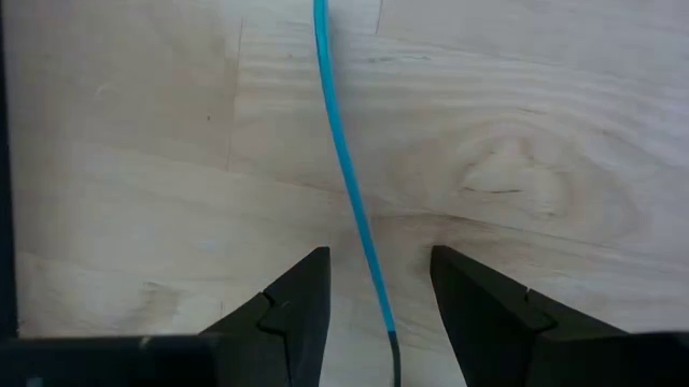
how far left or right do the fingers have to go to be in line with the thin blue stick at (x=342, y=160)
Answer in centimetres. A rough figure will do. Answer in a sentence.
I need to move sideways to line up with the thin blue stick at (x=342, y=160), and the move is 1 cm left.
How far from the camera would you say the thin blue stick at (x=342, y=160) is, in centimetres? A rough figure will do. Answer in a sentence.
Along the camera's viewing axis, the thin blue stick at (x=342, y=160) is 10 cm out.
